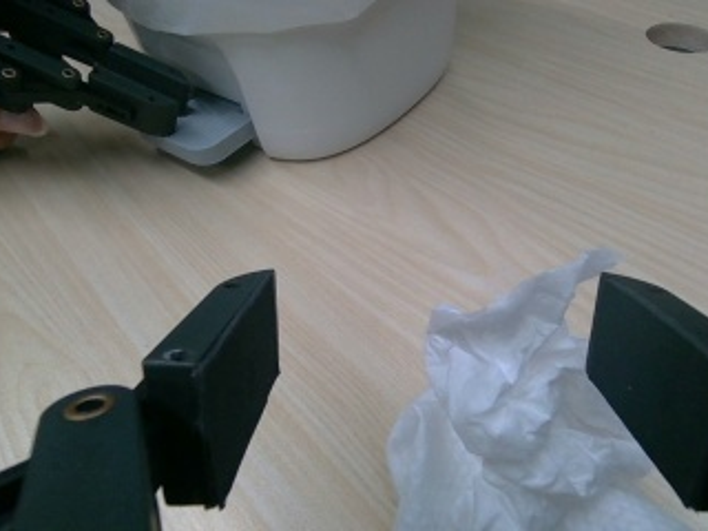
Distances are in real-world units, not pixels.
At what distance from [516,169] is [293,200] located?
12.3 centimetres

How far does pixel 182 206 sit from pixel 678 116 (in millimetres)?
293

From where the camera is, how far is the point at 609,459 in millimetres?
133

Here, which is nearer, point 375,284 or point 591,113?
point 375,284

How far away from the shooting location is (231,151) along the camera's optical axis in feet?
0.873

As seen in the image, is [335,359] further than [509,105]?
No

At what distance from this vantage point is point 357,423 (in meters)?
0.175

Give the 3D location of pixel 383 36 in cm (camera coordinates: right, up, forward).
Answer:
(1.6, 11.7, 24.4)

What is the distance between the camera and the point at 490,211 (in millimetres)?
239

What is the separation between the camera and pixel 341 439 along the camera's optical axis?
17.2 centimetres

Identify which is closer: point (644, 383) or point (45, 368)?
point (644, 383)

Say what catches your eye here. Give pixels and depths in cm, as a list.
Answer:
- crumpled white tissue (516,408): 12.6 cm

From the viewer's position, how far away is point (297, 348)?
0.199 metres

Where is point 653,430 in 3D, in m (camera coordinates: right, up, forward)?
(0.051, -0.028, 0.077)

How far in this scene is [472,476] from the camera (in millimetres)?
137

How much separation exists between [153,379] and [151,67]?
234 millimetres

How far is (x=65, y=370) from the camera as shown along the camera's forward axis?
0.203m

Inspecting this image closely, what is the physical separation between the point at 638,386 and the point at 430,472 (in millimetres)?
76
